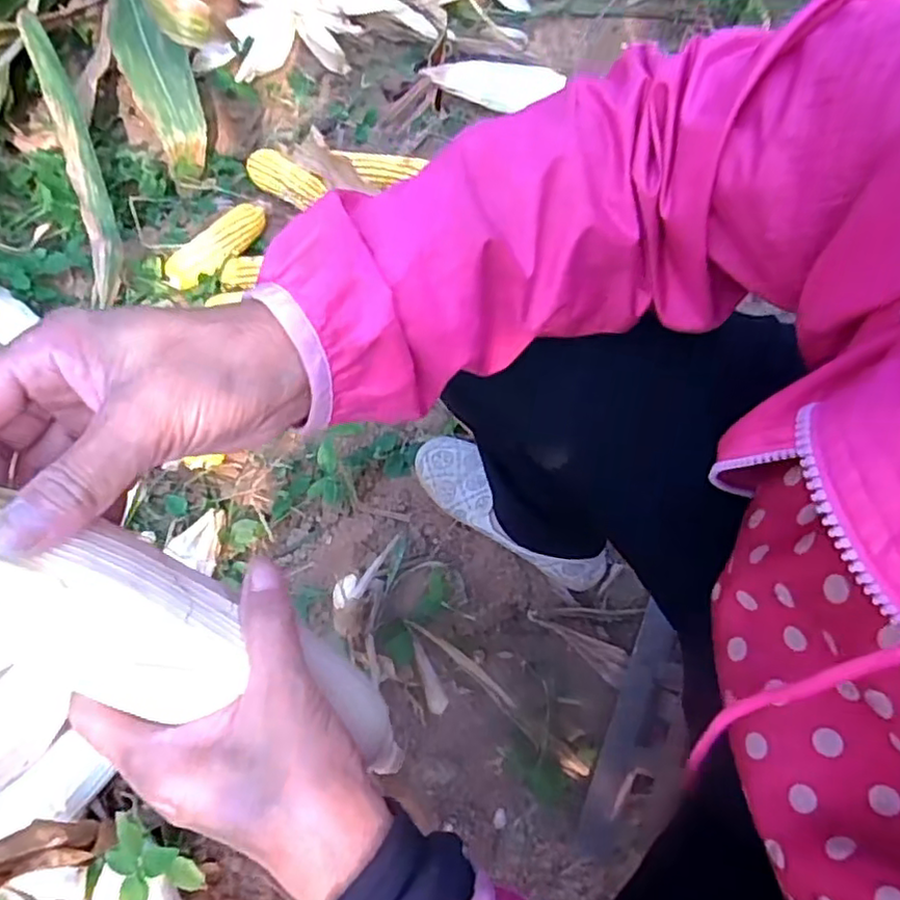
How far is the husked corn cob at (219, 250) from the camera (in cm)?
87.4
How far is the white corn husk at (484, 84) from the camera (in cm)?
99.7
